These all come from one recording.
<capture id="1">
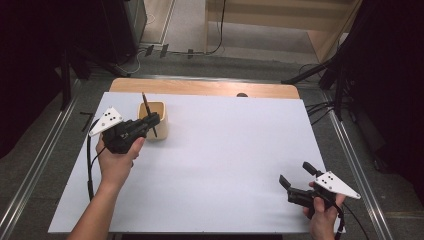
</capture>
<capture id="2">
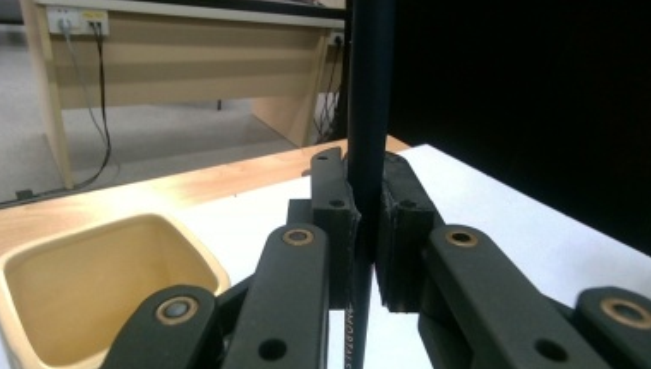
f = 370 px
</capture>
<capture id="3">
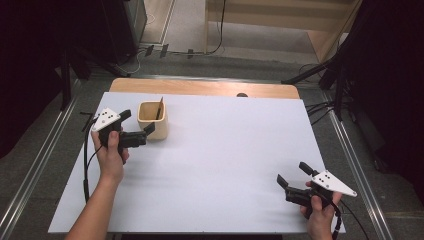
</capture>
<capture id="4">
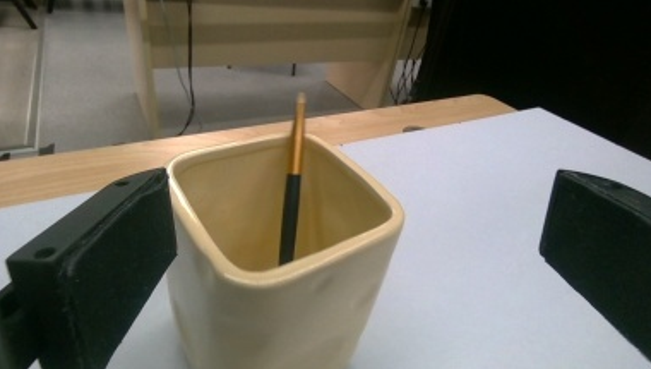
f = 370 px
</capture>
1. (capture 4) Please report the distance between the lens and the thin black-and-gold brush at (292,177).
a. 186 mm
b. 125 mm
a.
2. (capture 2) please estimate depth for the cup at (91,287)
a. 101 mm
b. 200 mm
b.
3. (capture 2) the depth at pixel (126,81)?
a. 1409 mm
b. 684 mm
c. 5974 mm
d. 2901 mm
a.
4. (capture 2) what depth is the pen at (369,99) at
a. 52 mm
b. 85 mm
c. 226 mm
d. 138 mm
b.
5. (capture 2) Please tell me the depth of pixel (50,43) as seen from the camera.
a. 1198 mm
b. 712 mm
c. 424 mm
a.
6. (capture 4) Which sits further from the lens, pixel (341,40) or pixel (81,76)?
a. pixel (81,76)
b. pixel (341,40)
a.
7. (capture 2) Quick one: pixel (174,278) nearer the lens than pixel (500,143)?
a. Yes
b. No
a.
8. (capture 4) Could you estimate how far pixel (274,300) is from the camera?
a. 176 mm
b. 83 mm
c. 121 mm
c.
